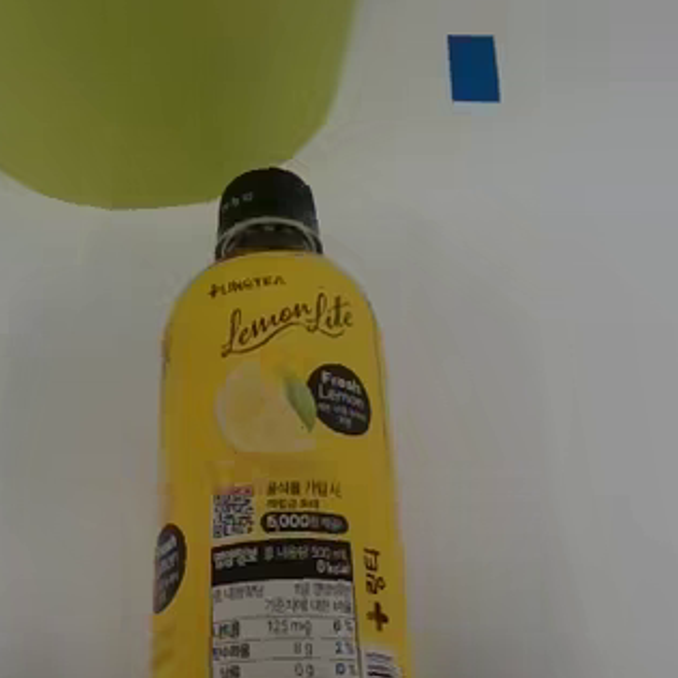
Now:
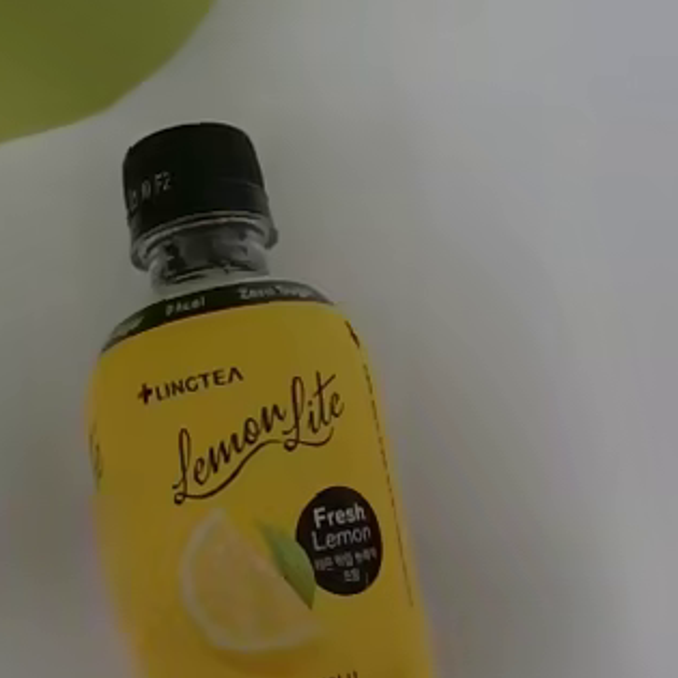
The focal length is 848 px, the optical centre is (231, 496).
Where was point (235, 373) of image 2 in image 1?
[279, 280]
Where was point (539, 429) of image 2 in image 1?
[510, 445]
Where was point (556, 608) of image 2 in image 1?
[517, 582]
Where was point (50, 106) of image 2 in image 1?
[173, 187]
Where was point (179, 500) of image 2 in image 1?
[225, 354]
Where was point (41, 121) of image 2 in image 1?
[164, 198]
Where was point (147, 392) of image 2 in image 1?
[215, 289]
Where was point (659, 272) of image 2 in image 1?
[610, 351]
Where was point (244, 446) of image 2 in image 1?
[278, 323]
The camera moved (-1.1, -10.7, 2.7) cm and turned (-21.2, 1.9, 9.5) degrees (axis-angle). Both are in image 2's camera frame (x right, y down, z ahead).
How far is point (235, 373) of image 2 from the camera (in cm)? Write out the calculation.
Match in image 1: (279, 280)
Lens distortion: small
Corrected for the turn = (279, 280) rotated by (21.2, -1.9, -9.5) degrees = (184, -111)
Parallax in y = -111 − 373 = -484 px
Pixels from centre = -111 − 496 = -607 px
Depth = (focal length × move down − pixels from centre × move ahead) ÷ parallax = (848 × (-10.7) − (-607) × 2.7) ÷ (-484) = (-9073.6 − (-1638.9)) ÷ (-484) = -7434.7 ÷ (-484) = 15.4 cm
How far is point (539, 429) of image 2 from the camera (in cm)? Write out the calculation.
Match in image 1: (510, 445)
Lens distortion: small
Corrected for the turn = (510, 445) rotated by (21.2, -1.9, -9.5) degrees = (466, 61)
Parallax in y = 61 − 429 = -368 px
Pixels from centre = 61 − 496 = -435 px
Depth = (focal length × move down − pixels from centre × move ahead) ÷ parallax = (848 × (-10.7) − (-435) × 2.7) ÷ (-368) = (-9073.6 − (-1174.5)) ÷ (-368) = -7899.1 ÷ (-368) = 21.5 cm
